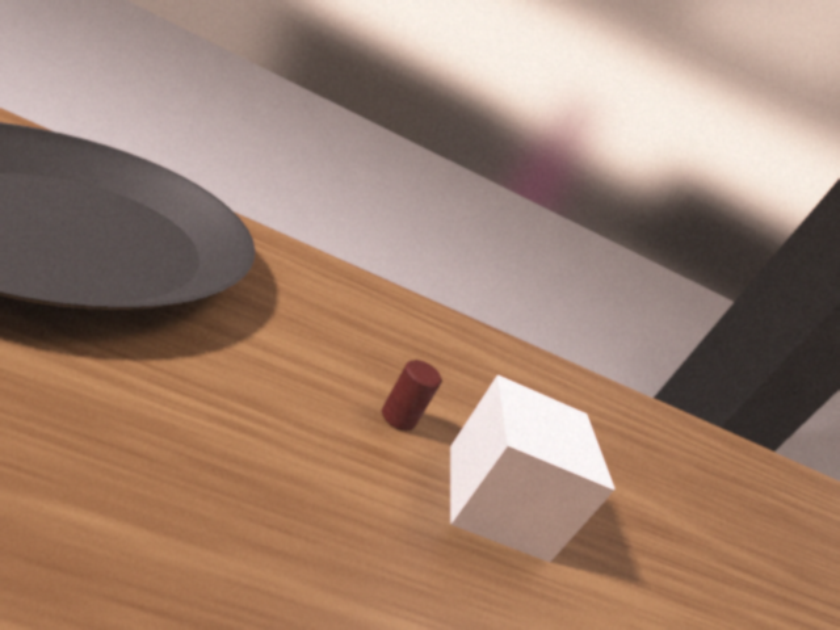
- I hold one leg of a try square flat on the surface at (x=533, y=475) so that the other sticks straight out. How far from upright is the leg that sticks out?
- 90 degrees
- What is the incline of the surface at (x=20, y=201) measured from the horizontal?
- 0 degrees
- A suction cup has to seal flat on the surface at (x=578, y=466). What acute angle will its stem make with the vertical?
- 1 degree
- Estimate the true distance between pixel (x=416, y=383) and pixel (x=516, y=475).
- 7 cm
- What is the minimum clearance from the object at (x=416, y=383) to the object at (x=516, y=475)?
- 2 cm
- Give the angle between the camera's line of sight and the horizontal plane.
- 25 degrees
